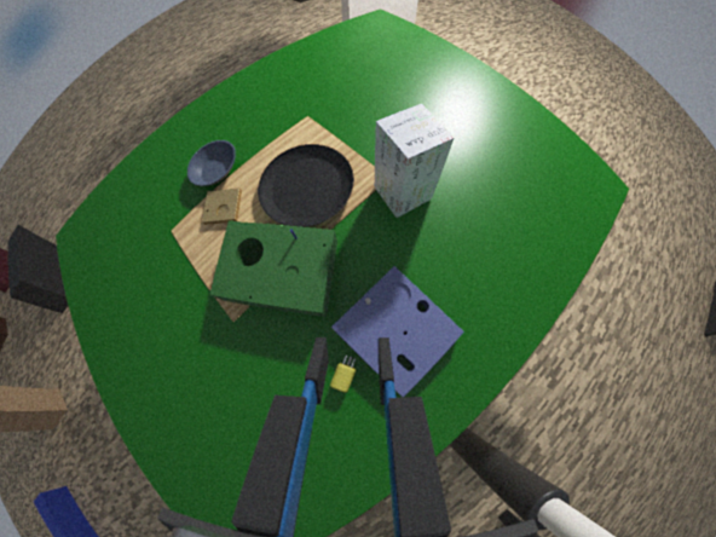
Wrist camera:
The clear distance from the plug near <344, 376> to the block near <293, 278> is 67 mm.
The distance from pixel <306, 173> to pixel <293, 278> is 219 mm.
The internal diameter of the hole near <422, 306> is 19 mm.
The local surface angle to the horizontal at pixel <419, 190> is 90 degrees.
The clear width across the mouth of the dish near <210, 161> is 107 mm.
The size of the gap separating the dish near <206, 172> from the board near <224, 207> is 13 mm.
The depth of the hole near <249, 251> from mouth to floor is 46 mm.
